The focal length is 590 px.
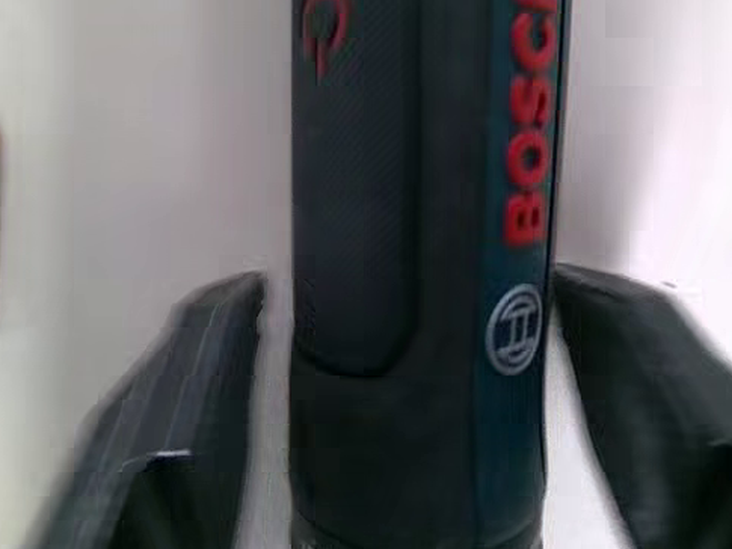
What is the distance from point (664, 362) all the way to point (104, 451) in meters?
0.063

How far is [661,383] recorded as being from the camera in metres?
0.068

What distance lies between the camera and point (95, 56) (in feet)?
0.335

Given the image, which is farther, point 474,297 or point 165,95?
point 165,95

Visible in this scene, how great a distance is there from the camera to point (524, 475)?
0.266 feet

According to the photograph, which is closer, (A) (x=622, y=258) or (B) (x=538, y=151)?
(B) (x=538, y=151)

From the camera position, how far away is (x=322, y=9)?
0.071m

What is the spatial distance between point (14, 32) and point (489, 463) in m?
0.107

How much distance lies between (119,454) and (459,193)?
47 millimetres

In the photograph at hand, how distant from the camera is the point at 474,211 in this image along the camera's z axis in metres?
0.070

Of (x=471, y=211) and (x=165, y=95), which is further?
(x=165, y=95)

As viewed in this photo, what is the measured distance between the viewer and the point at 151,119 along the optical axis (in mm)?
103

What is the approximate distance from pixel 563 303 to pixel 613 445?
0.021 meters

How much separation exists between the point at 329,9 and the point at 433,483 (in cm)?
6.1

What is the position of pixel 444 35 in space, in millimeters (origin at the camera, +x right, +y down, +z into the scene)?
(9, -27, 66)

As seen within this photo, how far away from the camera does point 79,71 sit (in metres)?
0.103

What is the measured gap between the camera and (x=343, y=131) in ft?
0.240

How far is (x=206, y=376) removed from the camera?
0.071m

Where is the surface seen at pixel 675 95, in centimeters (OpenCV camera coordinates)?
(4.9, -2.8, 9.2)

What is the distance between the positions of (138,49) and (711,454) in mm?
102

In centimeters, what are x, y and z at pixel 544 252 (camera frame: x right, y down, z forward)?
(2.3, -0.3, 7.7)
